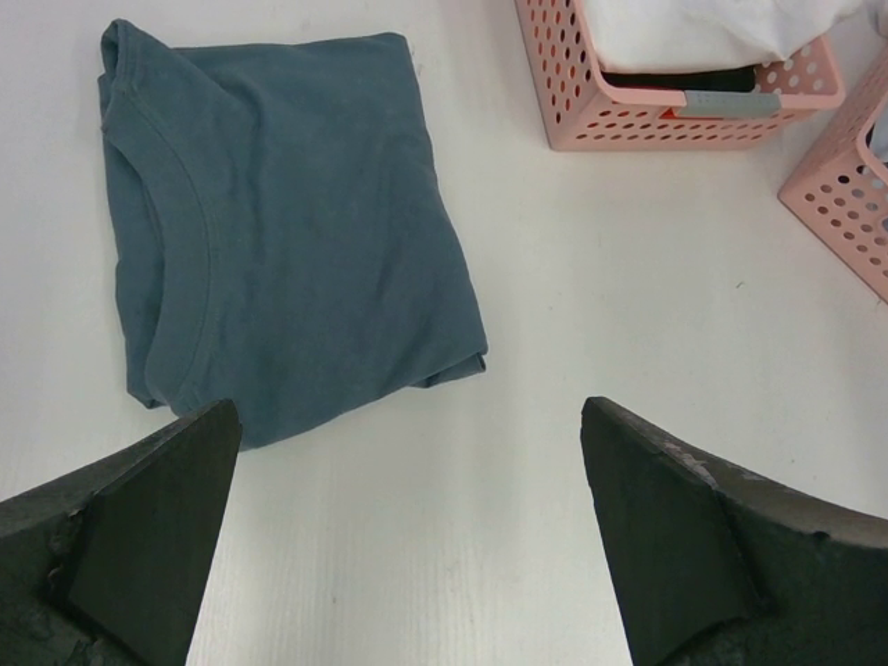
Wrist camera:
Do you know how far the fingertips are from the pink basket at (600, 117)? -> 33.8 centimetres
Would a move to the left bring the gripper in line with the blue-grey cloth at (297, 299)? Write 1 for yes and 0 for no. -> 1
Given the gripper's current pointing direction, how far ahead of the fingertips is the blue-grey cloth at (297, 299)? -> 15.9 centimetres
